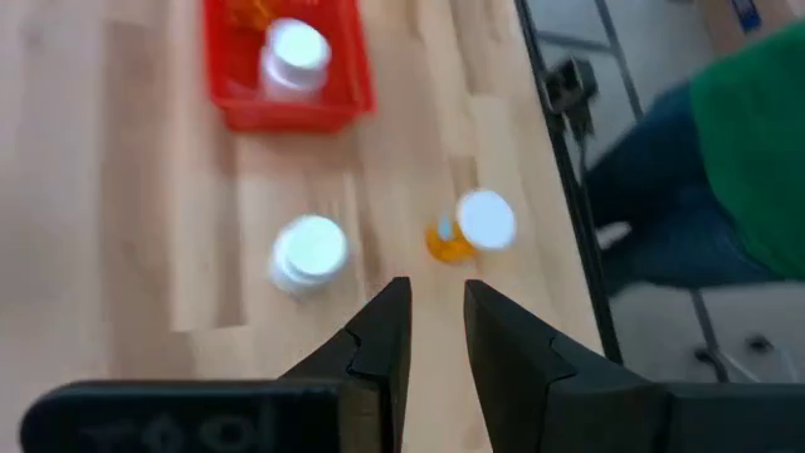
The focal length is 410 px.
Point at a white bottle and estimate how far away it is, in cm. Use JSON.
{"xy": [294, 54], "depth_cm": 26.3}
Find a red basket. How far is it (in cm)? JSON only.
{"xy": [253, 113], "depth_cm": 28.2}
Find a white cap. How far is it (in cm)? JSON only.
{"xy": [484, 214], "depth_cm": 29.9}
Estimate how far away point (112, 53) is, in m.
0.288
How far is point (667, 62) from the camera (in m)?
2.210
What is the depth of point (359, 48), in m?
0.309
